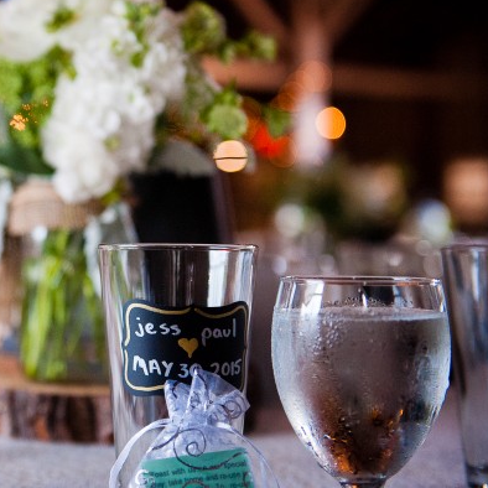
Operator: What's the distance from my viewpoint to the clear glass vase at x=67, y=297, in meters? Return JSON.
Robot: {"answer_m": 1.25}
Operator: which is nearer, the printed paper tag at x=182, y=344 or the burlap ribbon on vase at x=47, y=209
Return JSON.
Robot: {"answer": "printed paper tag"}
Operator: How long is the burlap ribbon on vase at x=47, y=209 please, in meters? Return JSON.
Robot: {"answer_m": 0.08}
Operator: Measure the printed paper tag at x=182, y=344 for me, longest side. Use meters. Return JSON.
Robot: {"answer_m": 0.08}
